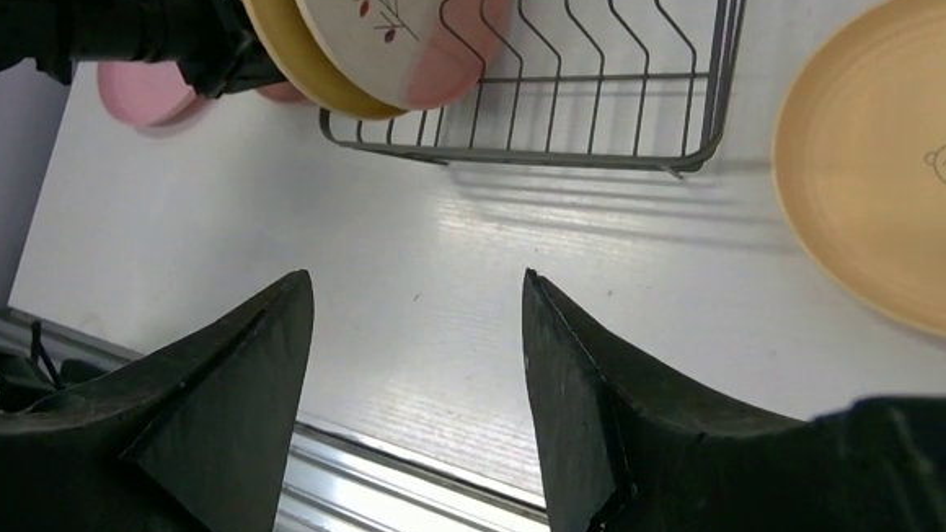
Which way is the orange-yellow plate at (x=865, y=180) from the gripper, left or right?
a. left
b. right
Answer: b. right
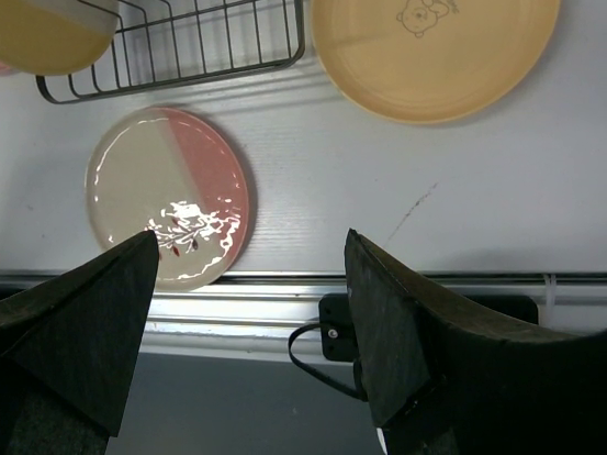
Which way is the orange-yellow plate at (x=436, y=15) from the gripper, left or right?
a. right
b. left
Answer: a. right
